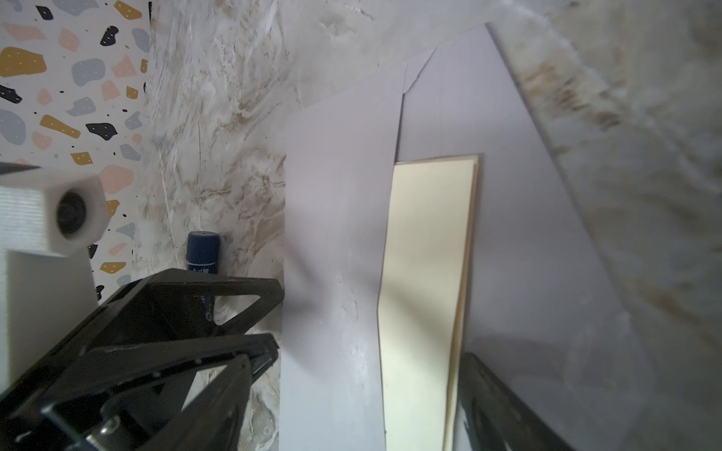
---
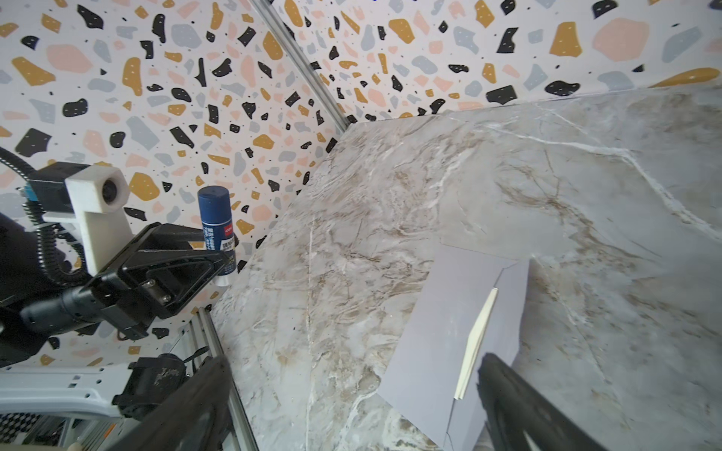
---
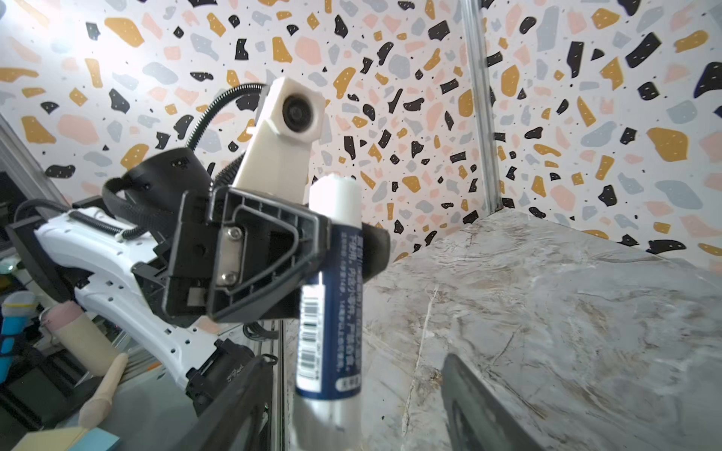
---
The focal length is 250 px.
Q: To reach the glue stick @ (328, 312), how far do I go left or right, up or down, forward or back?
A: 0.9 centimeters left, 1.9 centimeters up and 0.7 centimeters forward
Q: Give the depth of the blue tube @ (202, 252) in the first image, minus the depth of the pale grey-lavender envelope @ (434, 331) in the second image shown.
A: -10.2 centimeters
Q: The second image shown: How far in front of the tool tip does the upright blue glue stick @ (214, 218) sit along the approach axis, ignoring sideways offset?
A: around 14.8 centimeters
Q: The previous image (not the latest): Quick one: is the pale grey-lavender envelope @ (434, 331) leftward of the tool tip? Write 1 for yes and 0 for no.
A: 0
